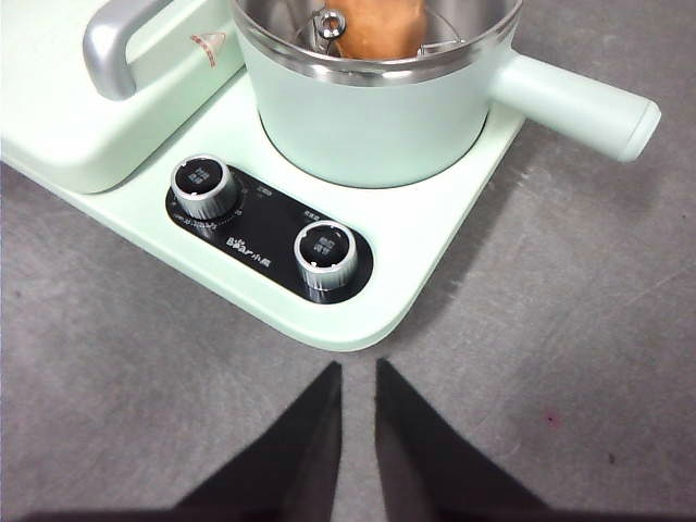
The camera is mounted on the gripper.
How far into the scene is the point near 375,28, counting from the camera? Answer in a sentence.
The z-distance from the camera to the point near 375,28 is 25.5 cm.
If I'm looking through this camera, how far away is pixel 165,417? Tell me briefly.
The range from the camera to pixel 165,417 is 29.3 cm.
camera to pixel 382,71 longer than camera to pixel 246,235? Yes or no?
No
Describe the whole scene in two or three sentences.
A pale green countertop cooking appliance sits on a mottled grey surface, with two dials on a black control panel. A matching pot with a side handle rests on it, holding an orange-brown object and some metal parts. The dark, blurry tips of a gripper show at the bottom edge.
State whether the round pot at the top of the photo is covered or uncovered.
Uncovered
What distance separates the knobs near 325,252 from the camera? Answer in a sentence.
The range from the camera to the knobs near 325,252 is 25.7 cm.
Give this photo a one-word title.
Cooker
